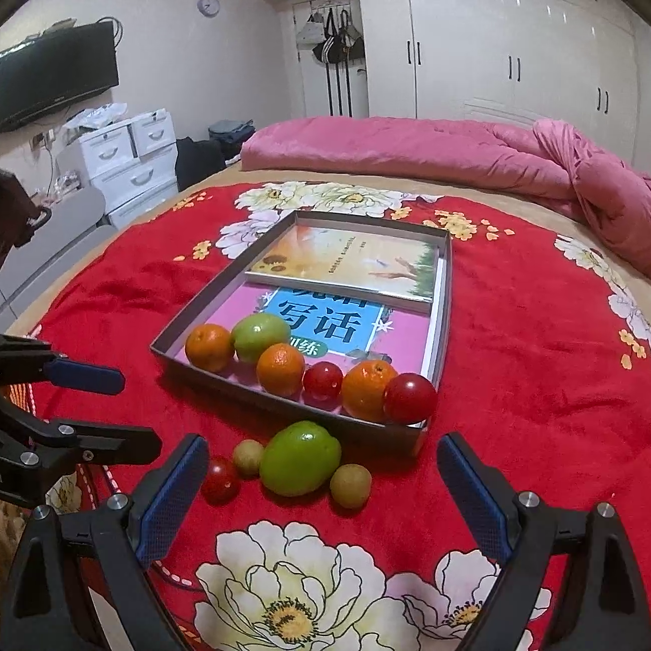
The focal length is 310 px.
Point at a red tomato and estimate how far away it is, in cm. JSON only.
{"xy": [410, 396], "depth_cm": 16.1}
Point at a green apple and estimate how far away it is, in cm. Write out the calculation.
Position in the image: (260, 331)
Edge pixels: (235, 349), (283, 320)
Span in the image = sqrt((283 - 235)^2 + (349 - 320)^2) = 56 px
Physical span: about 4.3 cm
Depth = focal length * physical span / span in the image = 310 * 4.3 / 56 = 23.8 cm
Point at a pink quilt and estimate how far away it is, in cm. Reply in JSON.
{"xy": [468, 147], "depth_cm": 57.5}
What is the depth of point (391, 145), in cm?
62.3
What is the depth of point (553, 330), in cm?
24.7
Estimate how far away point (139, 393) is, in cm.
23.2
